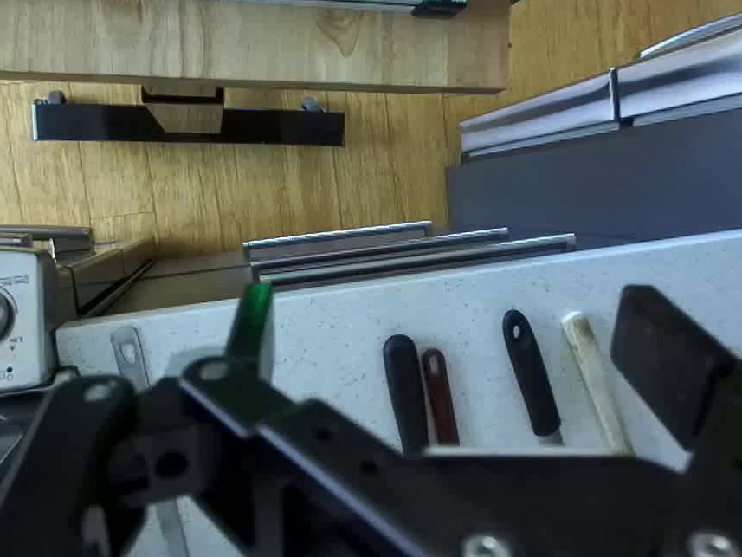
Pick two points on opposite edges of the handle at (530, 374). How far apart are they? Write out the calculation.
True size: about 11.8 cm
Edge pixels: (509, 310), (551, 434)
Size in pixels = sqrt((551 - 509)^2 + (434 - 310)^2) = 131 px
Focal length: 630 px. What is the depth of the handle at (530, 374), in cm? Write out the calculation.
Distance from the camera = focal length * true size / size in pixels = 630 * 11.8 / 131 = 56.7 cm
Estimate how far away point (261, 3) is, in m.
0.542
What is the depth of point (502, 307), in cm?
57.6
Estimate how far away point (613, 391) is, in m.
0.605
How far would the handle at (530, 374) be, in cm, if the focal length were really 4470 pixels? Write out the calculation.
Distance from the camera = focal length * true size / size in pixels = 4470 * 11.8 / 131 = 402.6 cm
